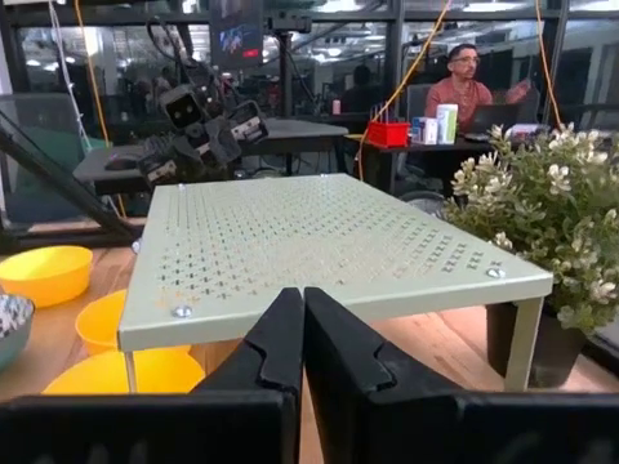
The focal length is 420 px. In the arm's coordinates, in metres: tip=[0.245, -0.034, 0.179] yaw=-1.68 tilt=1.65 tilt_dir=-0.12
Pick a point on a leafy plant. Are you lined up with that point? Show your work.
Leafy plant: pixel (569, 206)
Going straight down, the gripper lands at: (311, 457)
Offset right in the image ≈ 0.197 m
Offset up in the image ≈ 0.183 m
Image right, in the arm's axes = (cos(yaw), sin(yaw)) = (cos(-1.68), sin(-1.68)) = (-0.109, -0.994)
Image up, in the arm's axes = (-sin(yaw), cos(yaw)) = (0.994, -0.109)
Move = offset right × image right + offset up × image up = 0.197 × (-0.109, -0.994) + 0.183 × (0.994, -0.109) = (0.160, -0.216) m
New position = tip + move = (0.245, -0.034) + (0.160, -0.216) = (0.405, -0.250) m
Distance to move = √(0.160² + (-0.216)²) = 0.269 m
Lined up (within 0.02 m)? 0.269 ≥ 0.02, so no
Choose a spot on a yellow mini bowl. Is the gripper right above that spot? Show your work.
Yellow mini bowl: pixel (168, 369)
Going straight down, the gripper lands at: (311, 457)
Offset right in the image ≈ -0.102 m
Offset up in the image ≈ 0.209 m
Image right, in the arm's axes = (cos(yaw), sin(yaw)) = (cos(-1.68), sin(-1.68)) = (-0.109, -0.994)
Image up, in the arm's axes = (-sin(yaw), cos(yaw)) = (0.994, -0.109)
Move = offset right × image right + offset up × image up = -0.102 × (-0.109, -0.994) + 0.209 × (0.994, -0.109) = (0.219, 0.079) m
New position = tip + move = (0.245, -0.034) + (0.219, 0.079) = (0.464, 0.045) m
Distance to move = √(0.219² + 0.079²) = 0.233 m
Lined up (within 0.02 m)? 0.233 ≥ 0.02, so no
